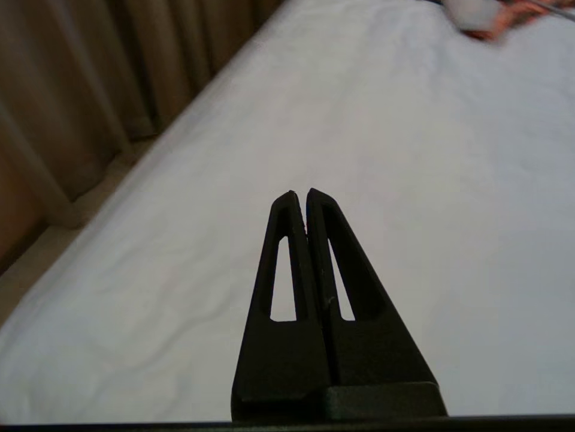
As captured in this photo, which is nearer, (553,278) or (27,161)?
(553,278)

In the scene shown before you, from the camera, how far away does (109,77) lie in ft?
4.218

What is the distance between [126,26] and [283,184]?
1.108m

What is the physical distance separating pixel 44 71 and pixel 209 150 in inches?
33.69

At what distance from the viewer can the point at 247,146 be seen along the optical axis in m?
0.556

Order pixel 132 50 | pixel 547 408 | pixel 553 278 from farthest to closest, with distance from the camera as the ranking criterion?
1. pixel 132 50
2. pixel 553 278
3. pixel 547 408

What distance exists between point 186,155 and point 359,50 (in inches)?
14.53

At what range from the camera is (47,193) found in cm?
115.7

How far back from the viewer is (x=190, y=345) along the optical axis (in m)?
0.363

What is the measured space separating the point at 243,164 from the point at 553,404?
41.0 centimetres

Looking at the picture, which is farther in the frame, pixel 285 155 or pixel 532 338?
pixel 285 155

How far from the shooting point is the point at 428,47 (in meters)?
0.677

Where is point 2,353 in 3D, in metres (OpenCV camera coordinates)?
(-0.285, 0.137, 0.370)

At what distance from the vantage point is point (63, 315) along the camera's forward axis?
388 millimetres

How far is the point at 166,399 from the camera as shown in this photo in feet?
1.085

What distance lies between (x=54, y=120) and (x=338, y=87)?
932mm

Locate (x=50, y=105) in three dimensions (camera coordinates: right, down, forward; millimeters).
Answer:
(-694, -321, 1103)

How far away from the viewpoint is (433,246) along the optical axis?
43.2 centimetres

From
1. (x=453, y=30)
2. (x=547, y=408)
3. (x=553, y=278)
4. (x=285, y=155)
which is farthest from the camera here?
(x=453, y=30)

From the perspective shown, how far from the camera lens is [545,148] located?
52.9 cm

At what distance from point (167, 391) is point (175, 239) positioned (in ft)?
0.566

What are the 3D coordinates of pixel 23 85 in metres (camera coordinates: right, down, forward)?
(-0.700, -0.345, 0.995)

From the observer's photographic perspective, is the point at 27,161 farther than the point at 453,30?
Yes
